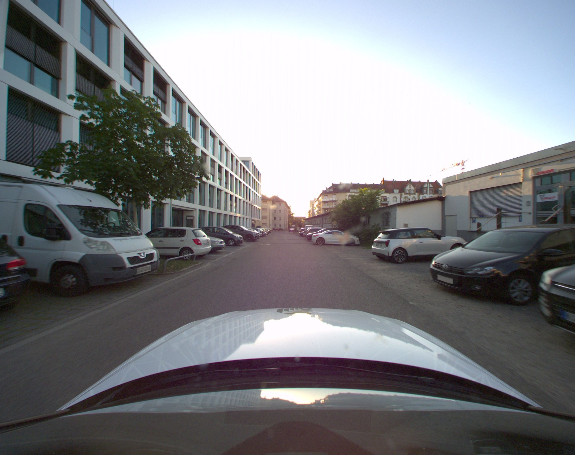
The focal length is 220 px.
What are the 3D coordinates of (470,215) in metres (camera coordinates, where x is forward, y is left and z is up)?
(13.96, -11.59, 0.68)

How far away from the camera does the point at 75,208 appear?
5.95 m

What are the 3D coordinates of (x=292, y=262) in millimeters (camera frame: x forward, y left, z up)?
(9512, -56, -1559)

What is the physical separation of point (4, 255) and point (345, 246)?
16149 millimetres

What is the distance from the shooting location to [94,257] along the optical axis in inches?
186

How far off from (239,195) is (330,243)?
90.4ft

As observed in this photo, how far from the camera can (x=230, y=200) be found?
36.3m

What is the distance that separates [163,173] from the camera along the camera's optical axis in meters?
7.49

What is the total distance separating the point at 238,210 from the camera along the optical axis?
4026cm

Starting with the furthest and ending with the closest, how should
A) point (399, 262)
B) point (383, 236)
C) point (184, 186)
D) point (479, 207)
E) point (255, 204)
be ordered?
point (255, 204) → point (479, 207) → point (383, 236) → point (399, 262) → point (184, 186)

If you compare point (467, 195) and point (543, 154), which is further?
point (467, 195)

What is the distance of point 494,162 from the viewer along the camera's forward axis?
12.3 m

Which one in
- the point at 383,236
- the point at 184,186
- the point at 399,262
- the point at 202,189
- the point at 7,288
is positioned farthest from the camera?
the point at 202,189

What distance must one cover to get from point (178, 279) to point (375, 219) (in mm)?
16984

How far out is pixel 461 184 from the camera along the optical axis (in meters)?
14.5

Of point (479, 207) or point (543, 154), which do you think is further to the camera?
point (479, 207)

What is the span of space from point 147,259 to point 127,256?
76 centimetres

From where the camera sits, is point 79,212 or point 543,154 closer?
point 79,212

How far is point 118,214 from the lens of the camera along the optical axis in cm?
658

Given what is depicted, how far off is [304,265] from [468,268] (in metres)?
5.17

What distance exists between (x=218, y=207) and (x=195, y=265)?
25472 mm

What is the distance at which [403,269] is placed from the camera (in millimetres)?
7507

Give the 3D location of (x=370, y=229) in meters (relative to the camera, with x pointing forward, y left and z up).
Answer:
(18.78, -6.86, -0.31)
